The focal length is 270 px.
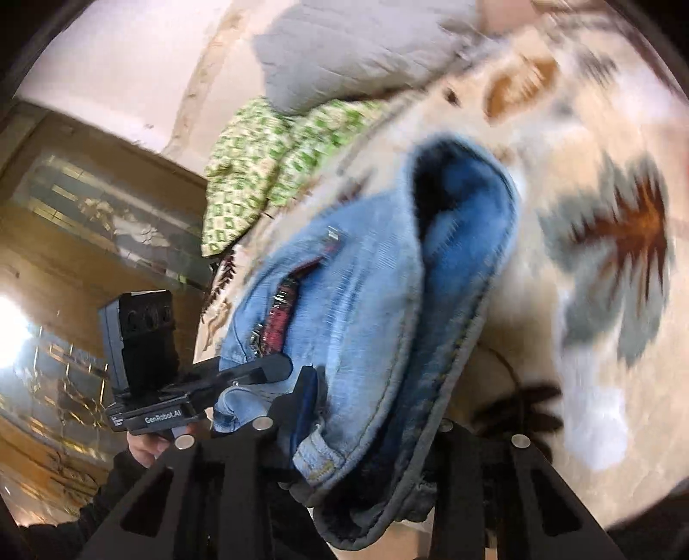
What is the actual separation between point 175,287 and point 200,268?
0.512 ft

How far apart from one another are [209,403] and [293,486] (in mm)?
94

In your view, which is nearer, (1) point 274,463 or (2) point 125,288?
(1) point 274,463

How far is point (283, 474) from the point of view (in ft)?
0.217

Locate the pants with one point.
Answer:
(361, 301)

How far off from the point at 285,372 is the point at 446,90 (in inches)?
17.06

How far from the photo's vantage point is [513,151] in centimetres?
17.7

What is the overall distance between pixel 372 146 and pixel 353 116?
0.138 meters

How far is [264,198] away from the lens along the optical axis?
59.4 cm

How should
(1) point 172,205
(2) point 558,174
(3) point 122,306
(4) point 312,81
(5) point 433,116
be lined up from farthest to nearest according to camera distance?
(1) point 172,205 → (4) point 312,81 → (5) point 433,116 → (3) point 122,306 → (2) point 558,174

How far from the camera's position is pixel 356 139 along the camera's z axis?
0.445 m

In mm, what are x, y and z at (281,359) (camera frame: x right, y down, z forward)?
(-41, 35, 158)

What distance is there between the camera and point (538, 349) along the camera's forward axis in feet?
0.385

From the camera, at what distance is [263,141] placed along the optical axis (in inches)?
21.15

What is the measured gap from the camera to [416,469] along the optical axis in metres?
0.066

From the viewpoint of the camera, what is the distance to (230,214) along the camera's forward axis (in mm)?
659

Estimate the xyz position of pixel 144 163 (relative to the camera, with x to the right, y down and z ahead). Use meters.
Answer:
(-1.008, -0.693, 0.880)

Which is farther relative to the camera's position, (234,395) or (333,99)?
(333,99)
